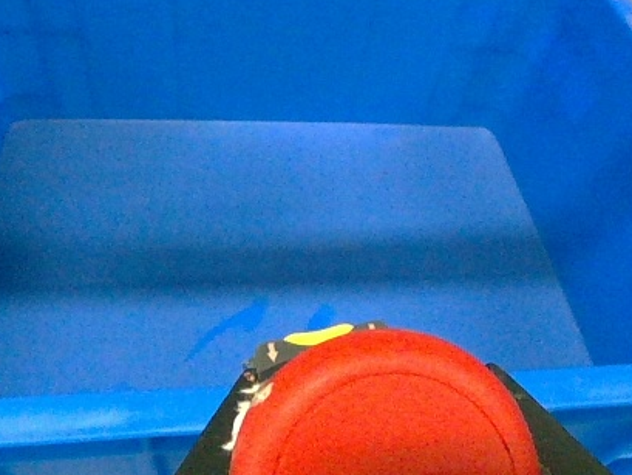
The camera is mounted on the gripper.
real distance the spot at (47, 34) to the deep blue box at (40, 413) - 31.1 cm
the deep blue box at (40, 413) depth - 18.1 cm
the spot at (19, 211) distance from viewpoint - 41.9 cm
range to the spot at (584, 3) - 41.3 cm
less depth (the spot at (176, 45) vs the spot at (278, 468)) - the spot at (278, 468)
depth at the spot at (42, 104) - 45.6 cm
